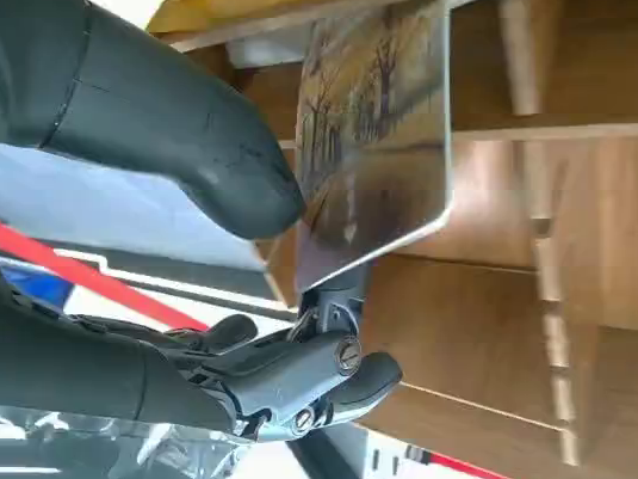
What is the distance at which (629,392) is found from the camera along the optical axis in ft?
0.674

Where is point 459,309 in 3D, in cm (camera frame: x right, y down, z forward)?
(6.4, 3.2, 23.8)

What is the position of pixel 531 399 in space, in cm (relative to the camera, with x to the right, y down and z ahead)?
(8.3, 6.3, 20.3)

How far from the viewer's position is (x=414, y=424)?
247mm

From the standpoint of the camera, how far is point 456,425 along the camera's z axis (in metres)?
0.237

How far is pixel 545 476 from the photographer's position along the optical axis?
0.209 m

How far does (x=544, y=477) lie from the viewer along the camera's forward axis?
0.209 m

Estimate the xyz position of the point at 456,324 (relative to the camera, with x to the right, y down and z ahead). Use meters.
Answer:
(0.062, 0.038, 0.235)

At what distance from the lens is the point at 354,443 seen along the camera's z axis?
1.235 metres

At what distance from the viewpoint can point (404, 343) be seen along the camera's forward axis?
0.798 ft

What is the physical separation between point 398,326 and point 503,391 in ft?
0.186

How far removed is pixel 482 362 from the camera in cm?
22.1

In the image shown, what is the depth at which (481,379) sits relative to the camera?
0.714 ft
